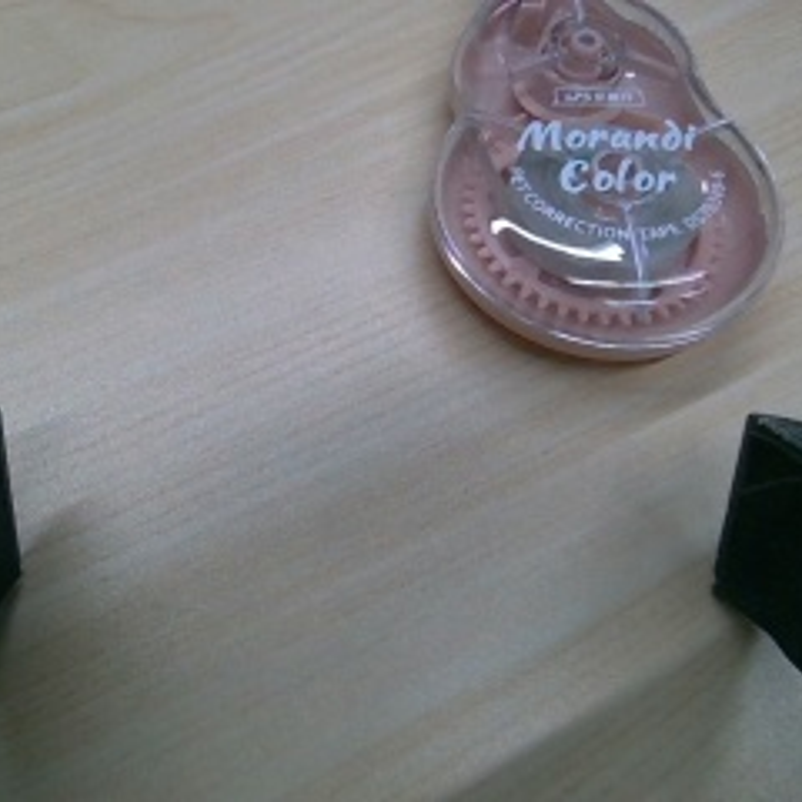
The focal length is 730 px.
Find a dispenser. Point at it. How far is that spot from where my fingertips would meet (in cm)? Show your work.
Where the fingertips would meet: at (362, 449), depth ≈ 11.4 cm
Dispenser: at (603, 202), depth ≈ 10.4 cm
Forward = object depth - fingertip depth = 10.4 - 11.4 = -1.0 cm
Right of the fingertips ≈ 3.4 cm
Down from the fingertips ≈ -3.6 cm
Distance = √(forward² + right² + down²) = √((-1.0)² + 3.4² + (-3.6)²) = 5.1 cm
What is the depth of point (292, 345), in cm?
11.3
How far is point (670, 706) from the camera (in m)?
0.090
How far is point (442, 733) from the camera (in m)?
0.089
